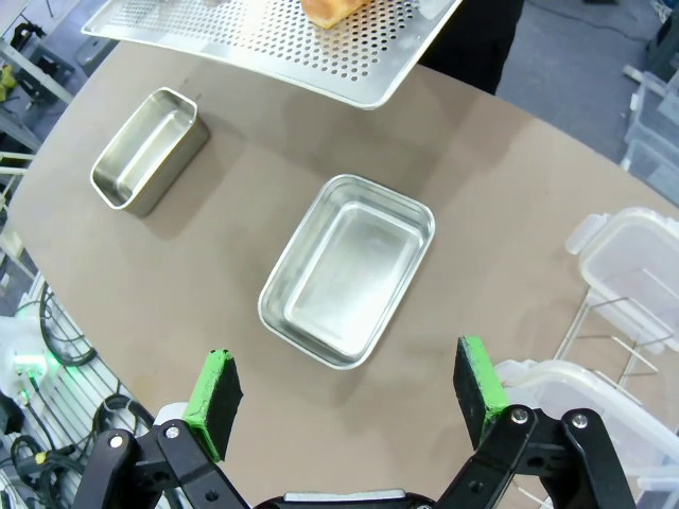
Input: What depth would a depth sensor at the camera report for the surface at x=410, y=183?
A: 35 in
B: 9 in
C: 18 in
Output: C
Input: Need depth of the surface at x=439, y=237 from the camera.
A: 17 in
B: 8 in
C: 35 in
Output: A
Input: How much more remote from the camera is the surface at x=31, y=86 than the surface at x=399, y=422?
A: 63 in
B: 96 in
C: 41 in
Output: A
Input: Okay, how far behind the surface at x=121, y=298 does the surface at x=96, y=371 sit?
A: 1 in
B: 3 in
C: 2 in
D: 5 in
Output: D
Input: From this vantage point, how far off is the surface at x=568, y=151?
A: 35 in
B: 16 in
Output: B
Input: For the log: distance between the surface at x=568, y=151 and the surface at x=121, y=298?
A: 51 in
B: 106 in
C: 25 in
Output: C
